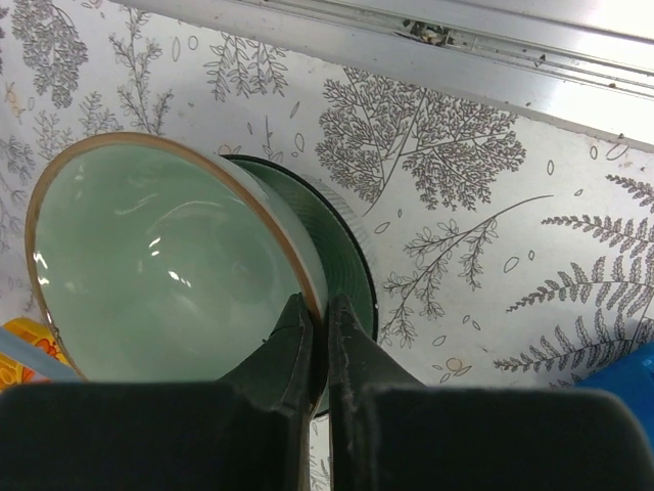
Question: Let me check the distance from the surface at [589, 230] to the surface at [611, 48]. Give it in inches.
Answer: 2.7 in

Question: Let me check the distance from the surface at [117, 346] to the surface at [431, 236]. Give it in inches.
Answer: 5.6 in

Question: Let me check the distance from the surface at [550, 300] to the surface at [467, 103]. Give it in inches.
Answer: 3.6 in

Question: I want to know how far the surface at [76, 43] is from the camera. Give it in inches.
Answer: 9.7 in

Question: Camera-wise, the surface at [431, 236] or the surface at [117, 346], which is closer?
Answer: the surface at [117, 346]

